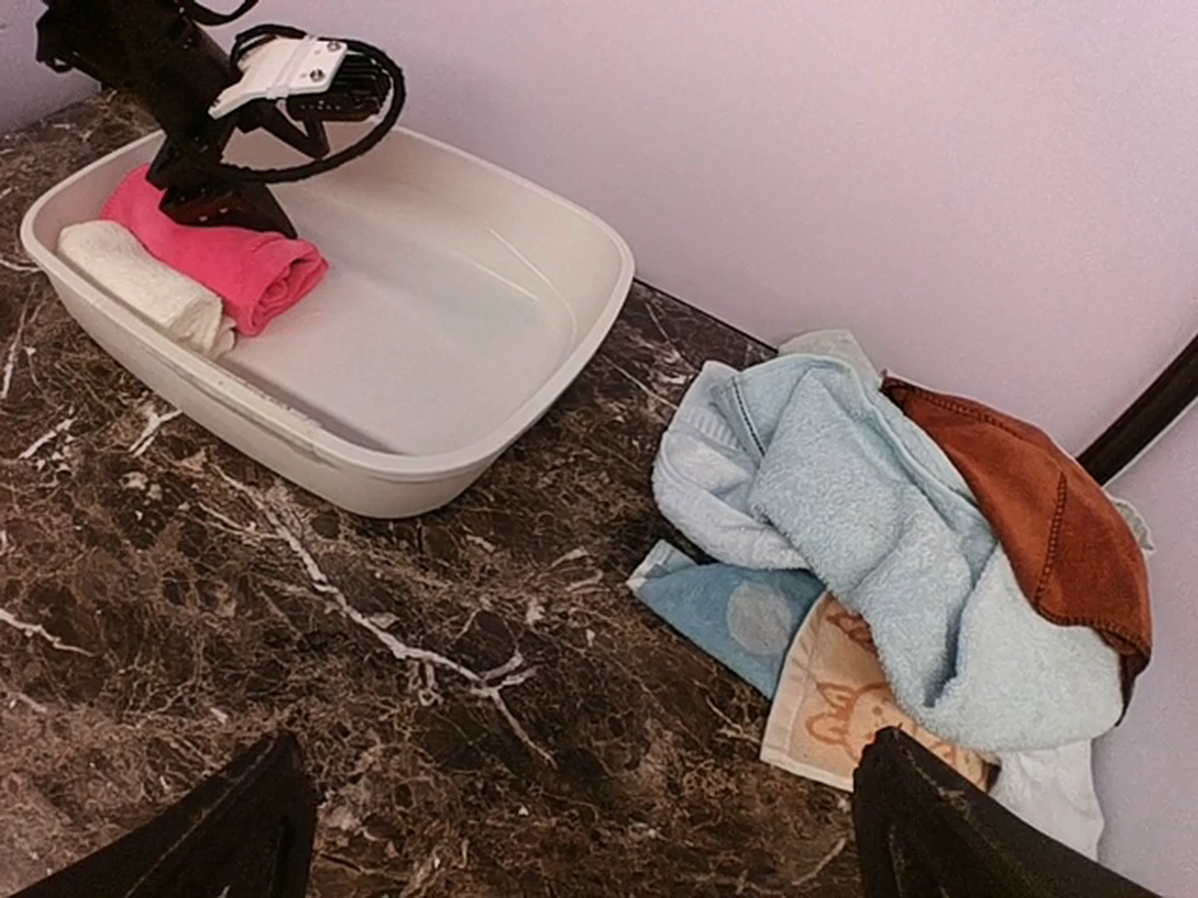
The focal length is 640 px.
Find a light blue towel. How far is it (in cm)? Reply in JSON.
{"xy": [742, 616], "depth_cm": 33.0}
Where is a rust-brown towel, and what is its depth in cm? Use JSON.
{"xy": [1071, 547], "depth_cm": 27.8}
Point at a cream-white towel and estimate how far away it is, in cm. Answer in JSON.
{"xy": [105, 251], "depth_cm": 29.6}
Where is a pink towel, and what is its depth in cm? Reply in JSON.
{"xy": [259, 272], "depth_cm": 33.4}
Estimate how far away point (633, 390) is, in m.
0.447
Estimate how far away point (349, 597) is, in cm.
28.8
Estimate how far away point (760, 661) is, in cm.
32.0
